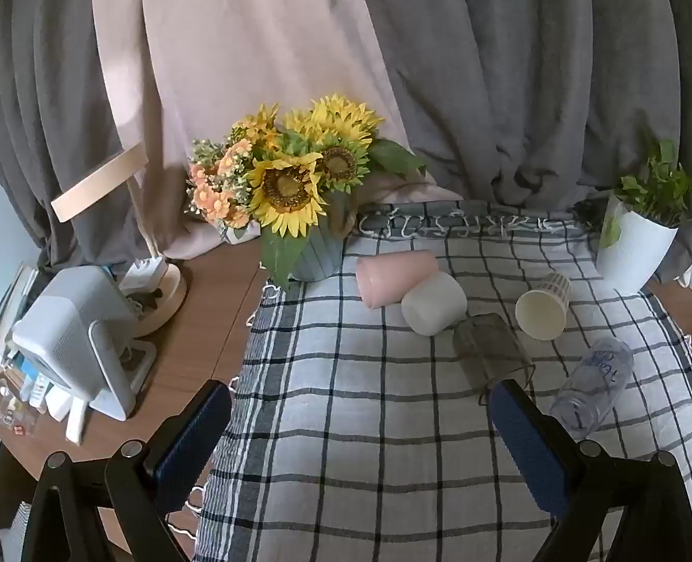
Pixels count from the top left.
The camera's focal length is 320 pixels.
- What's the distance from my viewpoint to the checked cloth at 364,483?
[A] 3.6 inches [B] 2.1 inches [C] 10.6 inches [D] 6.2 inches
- [C] 10.6 inches
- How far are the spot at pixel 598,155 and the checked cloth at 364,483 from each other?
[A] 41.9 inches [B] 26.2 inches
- [B] 26.2 inches
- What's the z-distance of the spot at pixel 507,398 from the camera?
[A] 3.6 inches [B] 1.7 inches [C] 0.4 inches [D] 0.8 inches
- [A] 3.6 inches
